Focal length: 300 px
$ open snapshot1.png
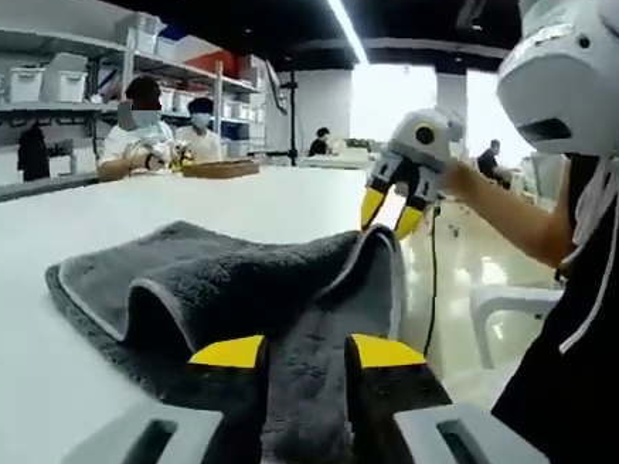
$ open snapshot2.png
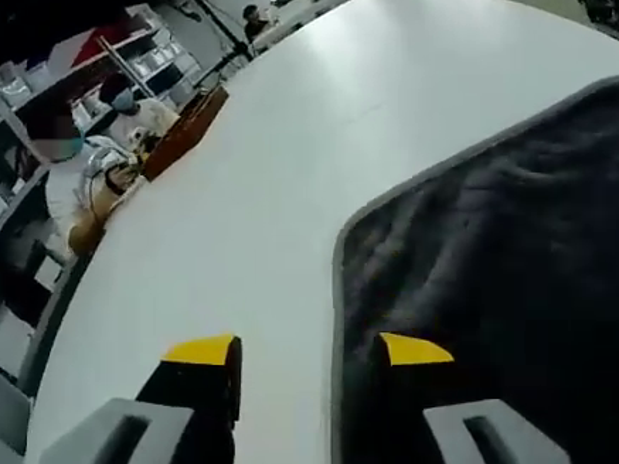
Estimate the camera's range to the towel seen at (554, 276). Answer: 10.5 centimetres
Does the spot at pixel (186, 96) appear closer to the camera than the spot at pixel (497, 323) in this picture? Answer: No
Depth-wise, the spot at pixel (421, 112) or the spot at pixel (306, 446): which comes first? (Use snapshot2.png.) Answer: The spot at pixel (306, 446)
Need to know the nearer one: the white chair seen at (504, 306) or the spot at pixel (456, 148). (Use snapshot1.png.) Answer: The spot at pixel (456, 148)
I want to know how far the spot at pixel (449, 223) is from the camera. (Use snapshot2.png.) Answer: 16.0 centimetres
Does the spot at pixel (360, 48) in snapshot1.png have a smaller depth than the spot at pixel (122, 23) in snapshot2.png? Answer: No
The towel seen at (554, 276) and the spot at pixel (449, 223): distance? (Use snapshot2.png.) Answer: 7.1 centimetres
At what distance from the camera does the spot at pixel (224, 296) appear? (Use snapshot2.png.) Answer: 25.7 centimetres
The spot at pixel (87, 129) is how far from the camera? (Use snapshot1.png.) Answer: 234.8 centimetres
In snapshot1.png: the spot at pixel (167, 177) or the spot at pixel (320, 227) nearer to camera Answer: The spot at pixel (320, 227)
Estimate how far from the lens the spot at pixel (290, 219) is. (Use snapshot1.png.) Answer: 59.6 centimetres
